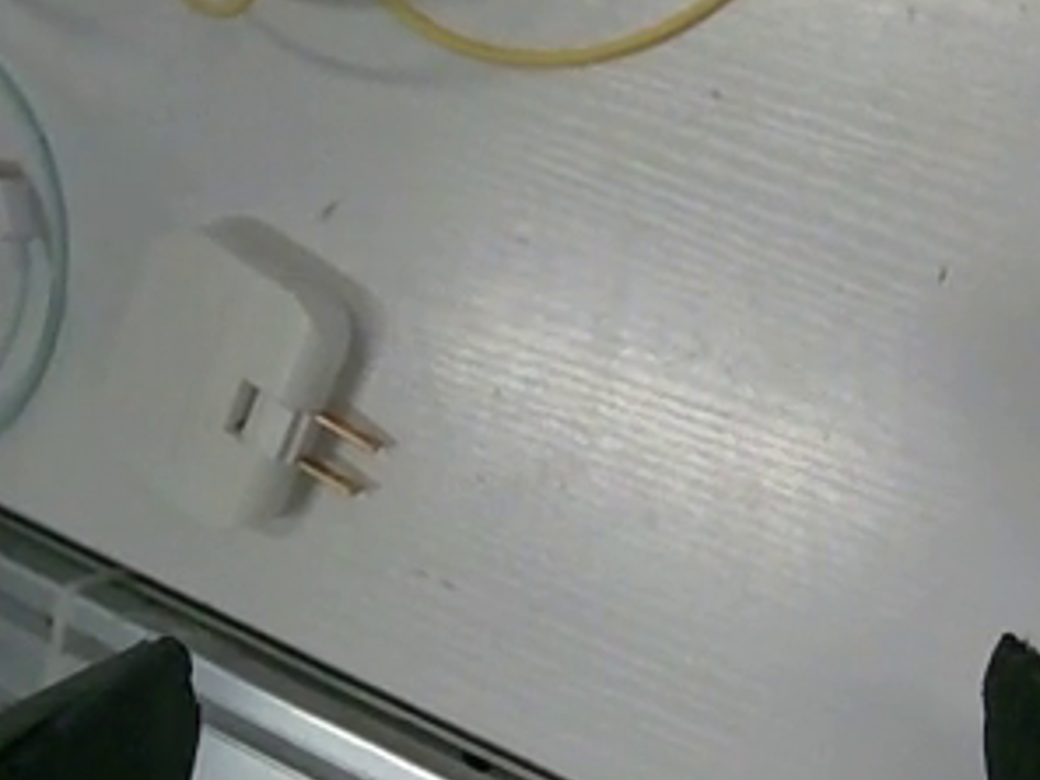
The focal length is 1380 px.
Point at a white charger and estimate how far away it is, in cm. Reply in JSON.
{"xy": [232, 351], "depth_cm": 32.7}
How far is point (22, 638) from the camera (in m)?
0.39
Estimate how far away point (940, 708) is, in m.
0.28
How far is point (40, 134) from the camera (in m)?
0.36
